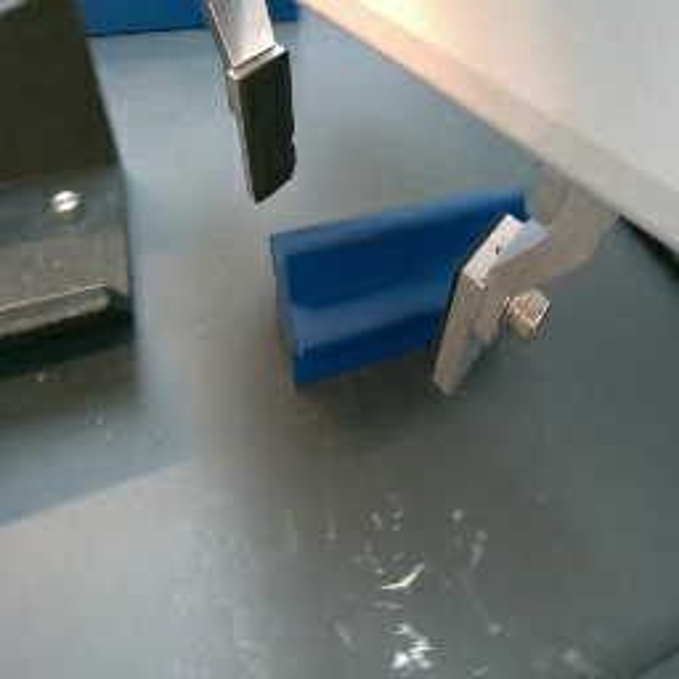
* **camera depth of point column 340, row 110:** 25.5 cm
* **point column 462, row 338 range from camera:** 12.3 cm
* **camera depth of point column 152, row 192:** 20.6 cm
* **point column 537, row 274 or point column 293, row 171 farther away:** Point column 293, row 171
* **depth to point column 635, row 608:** 12.9 cm
